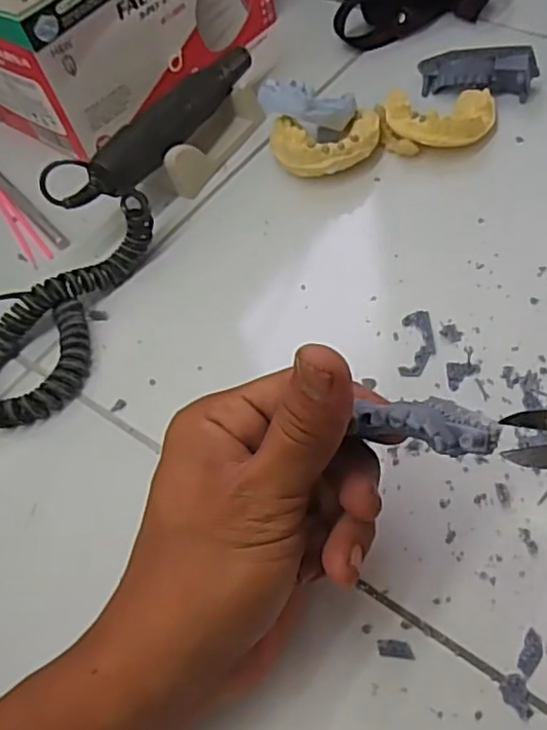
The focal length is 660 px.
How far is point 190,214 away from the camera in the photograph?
1.415 feet

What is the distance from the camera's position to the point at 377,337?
351 mm

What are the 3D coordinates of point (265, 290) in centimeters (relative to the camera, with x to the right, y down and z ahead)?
(-0.3, -4.3, 38.4)

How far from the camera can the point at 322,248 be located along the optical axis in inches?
15.41

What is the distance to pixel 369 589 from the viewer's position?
11.10 inches

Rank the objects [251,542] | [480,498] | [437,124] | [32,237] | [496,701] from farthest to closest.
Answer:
[32,237] → [437,124] → [480,498] → [496,701] → [251,542]

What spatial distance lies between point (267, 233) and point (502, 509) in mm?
217

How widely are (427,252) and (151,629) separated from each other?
0.830 feet

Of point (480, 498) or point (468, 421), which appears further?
point (480, 498)

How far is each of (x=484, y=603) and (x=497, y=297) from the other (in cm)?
16.4

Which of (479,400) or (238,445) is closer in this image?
(238,445)

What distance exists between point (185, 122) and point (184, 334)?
0.141m

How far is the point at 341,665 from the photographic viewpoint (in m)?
0.268

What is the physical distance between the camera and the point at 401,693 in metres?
0.258

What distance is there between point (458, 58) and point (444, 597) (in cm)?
34.7

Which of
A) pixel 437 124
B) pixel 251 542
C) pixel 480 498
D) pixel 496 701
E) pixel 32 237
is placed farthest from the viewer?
pixel 32 237

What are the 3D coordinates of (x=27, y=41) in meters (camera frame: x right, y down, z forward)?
(-0.134, -0.179, 0.389)

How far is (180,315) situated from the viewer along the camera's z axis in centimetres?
38.8

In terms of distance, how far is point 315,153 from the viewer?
15.75 inches

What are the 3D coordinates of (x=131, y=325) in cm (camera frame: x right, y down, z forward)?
(-7.9, -2.2, 38.9)

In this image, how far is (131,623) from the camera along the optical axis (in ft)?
0.742

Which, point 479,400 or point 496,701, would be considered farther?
point 479,400

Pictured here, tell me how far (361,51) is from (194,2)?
0.122 m
